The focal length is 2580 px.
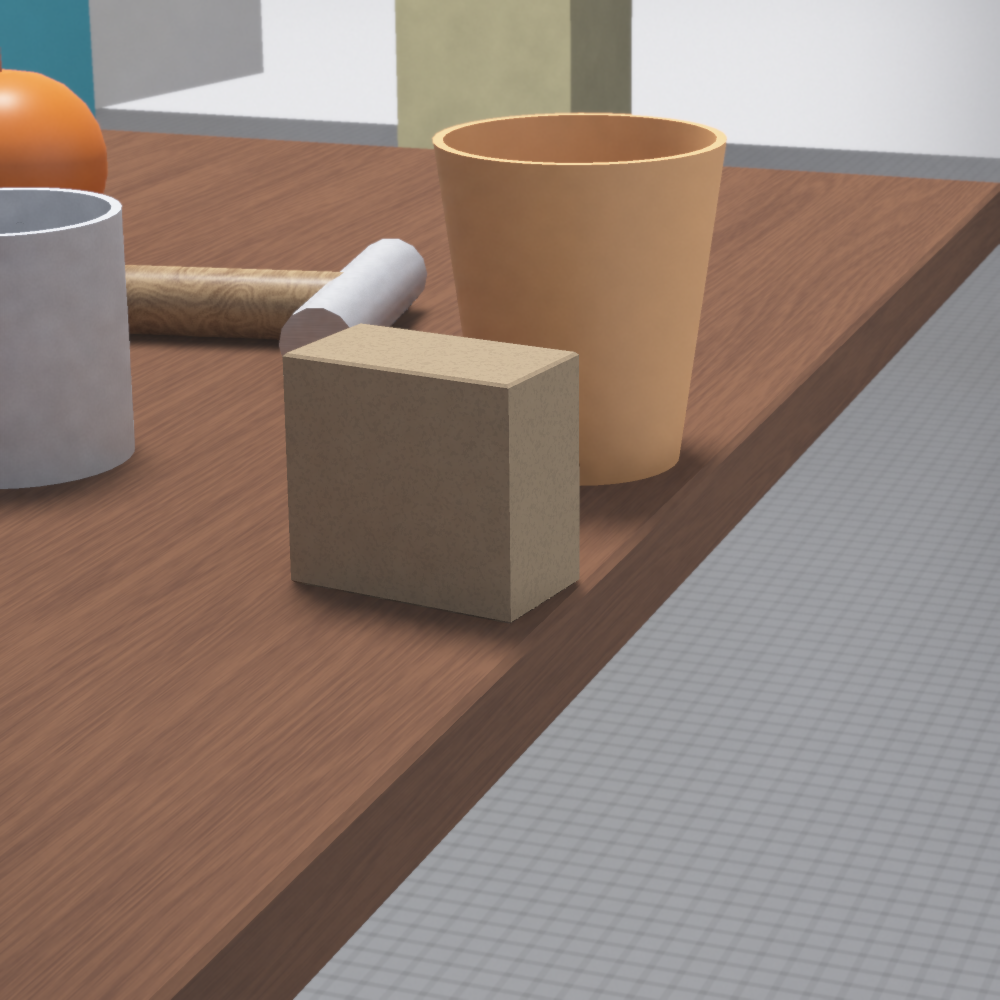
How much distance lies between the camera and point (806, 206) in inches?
45.25

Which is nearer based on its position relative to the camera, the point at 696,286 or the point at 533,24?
the point at 696,286

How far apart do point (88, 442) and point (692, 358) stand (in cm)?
18.3

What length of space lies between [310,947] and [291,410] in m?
0.179

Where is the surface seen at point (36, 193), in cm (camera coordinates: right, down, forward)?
(-14.5, -9.6, 81.0)

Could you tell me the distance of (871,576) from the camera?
9.290ft

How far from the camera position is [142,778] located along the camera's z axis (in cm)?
56.6

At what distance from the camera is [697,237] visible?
2.458 feet

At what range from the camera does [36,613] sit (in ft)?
2.184

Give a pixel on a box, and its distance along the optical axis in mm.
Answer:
(433, 469), 652 mm

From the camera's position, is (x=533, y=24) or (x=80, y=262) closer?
(x=80, y=262)

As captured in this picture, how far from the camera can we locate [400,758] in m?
0.575

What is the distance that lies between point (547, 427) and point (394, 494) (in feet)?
0.141

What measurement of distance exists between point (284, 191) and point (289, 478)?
0.539 m

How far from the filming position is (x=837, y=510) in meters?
3.052

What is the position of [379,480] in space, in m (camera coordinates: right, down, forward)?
(-0.031, -0.005, 0.662)

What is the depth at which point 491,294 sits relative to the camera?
0.749 m

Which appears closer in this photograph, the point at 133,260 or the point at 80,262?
the point at 80,262

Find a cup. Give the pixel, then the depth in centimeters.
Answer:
(590, 262), 73.4 centimeters
